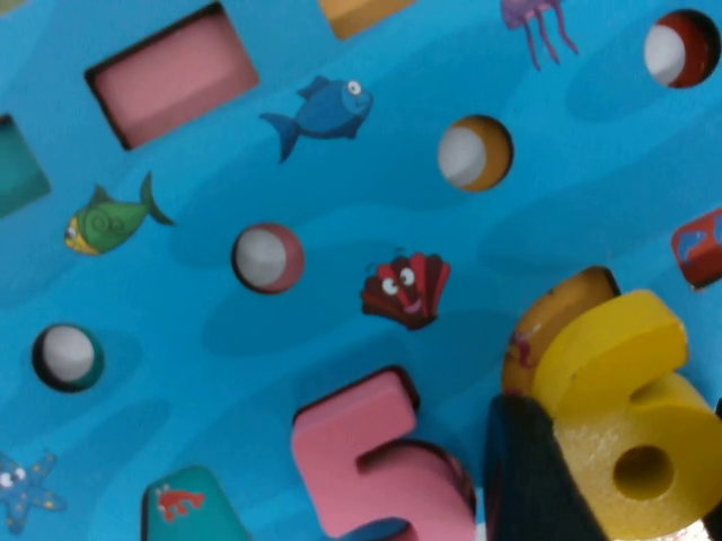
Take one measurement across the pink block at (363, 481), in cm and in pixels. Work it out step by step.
Actual span ≈ 2.3 cm
Edge pixels: (313, 502), (435, 453)
Apparent span = √((435 - 313)² + (502 - 453)²) = 131 px
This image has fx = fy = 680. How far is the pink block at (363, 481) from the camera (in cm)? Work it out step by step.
Depth = focal length · actual span / apparent span = 680 · 2.3 / 131 = 11.9 cm
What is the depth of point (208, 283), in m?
0.12
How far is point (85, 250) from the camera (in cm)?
12.0
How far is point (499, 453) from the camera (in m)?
0.10
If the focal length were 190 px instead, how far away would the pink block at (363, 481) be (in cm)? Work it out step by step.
Depth = focal length · actual span / apparent span = 190 · 2.3 / 131 = 3.3 cm
